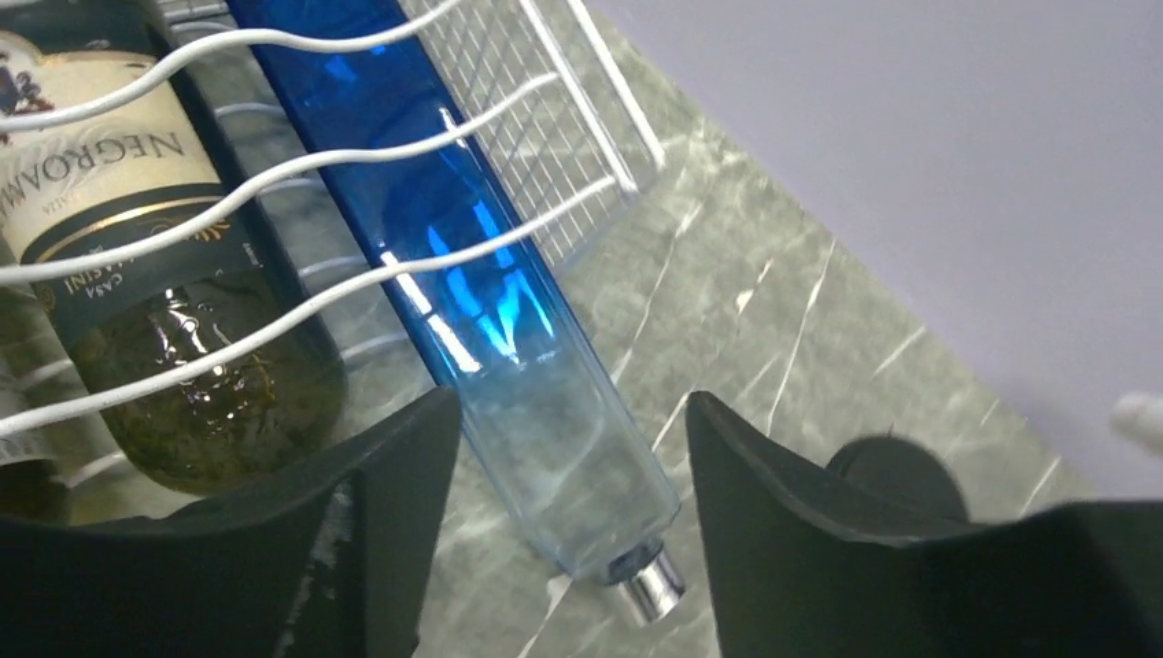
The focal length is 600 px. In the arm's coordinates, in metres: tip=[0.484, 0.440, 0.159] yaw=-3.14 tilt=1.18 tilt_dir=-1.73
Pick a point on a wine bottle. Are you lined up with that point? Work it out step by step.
Wine bottle: pixel (110, 177)
Where the gripper would land if lowered straight down: (495, 433)
Gap right in the picture ≈ -0.128 m
Gap up in the picture ≈ 0.071 m
Picture right, in the arm's axes = (cos(yaw), sin(yaw)) = (cos(-3.14), sin(-3.14)) = (-1.000, -0.002)
Picture up, in the arm's axes = (-sin(yaw), cos(yaw)) = (0.002, -1.000)
Move = gap right × picture right + gap up × picture up = -0.128 × (-1.000, -0.002) + 0.071 × (0.002, -1.000) = (0.128, -0.071) m
Goal = tip + move = (0.484, 0.440) + (0.128, -0.071) = (0.612, 0.369) m
Distance to move = √(0.128² + (-0.071)²) = 0.146 m
Lined up (within 0.02 m)? 0.146 ≥ 0.02, so no
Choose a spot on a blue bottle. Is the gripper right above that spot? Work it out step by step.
Blue bottle: pixel (554, 437)
Where the gripper would land if lowered straight down: (495, 433)
Gap right in the picture ≈ 0.023 m
Gap up in the picture ≈ -0.001 m
Picture right, in the arm's axes = (cos(yaw), sin(yaw)) = (cos(-3.14), sin(-3.14)) = (-1.000, -0.002)
Picture up, in the arm's axes = (-sin(yaw), cos(yaw)) = (0.002, -1.000)
Move = gap right × picture right + gap up × picture up = 0.023 × (-1.000, -0.002) + (-0.001) × (0.002, -1.000) = (-0.023, 0.001) m
Goal = tip + move = (0.484, 0.440) + (-0.023, 0.001) = (0.461, 0.441) m
Distance to move = √((-0.023)² + 0.001²) = 0.023 m
Lined up (within 0.02 m)? 0.023 ≥ 0.02, so no
